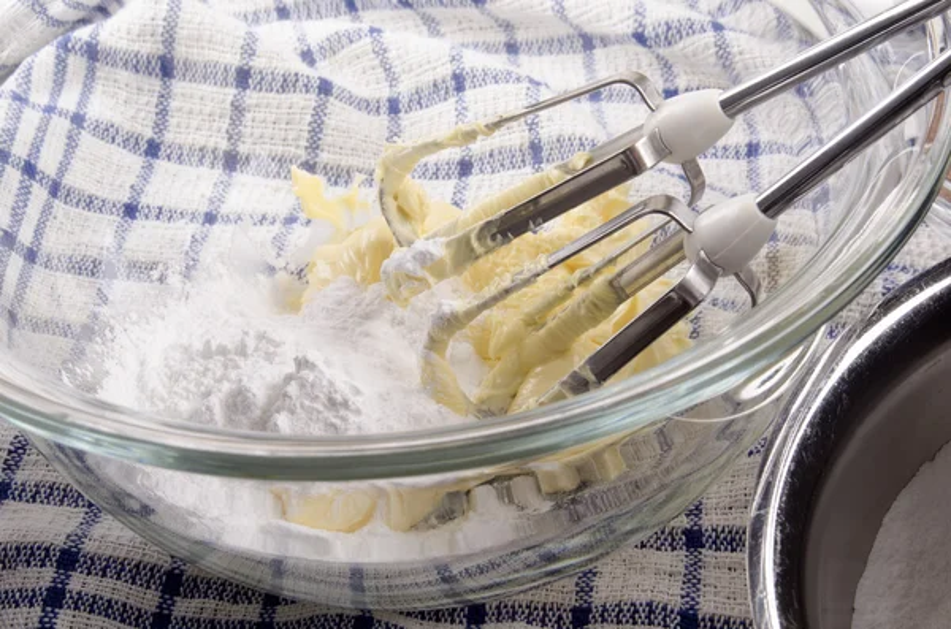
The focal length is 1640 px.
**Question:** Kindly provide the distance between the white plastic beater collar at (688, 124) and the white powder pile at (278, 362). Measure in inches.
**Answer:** Approximately 4.8 inches

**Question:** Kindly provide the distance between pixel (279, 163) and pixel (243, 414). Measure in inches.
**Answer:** Approximately 5.2 inches

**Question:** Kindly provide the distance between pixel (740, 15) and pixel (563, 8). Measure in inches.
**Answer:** Approximately 2.4 inches

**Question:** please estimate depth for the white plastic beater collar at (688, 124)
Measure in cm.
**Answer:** Approximately 41.7 centimeters

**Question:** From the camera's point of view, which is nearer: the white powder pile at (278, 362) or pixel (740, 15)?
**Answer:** The white powder pile at (278, 362)

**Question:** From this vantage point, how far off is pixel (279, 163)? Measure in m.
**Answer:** Approximately 0.512 meters

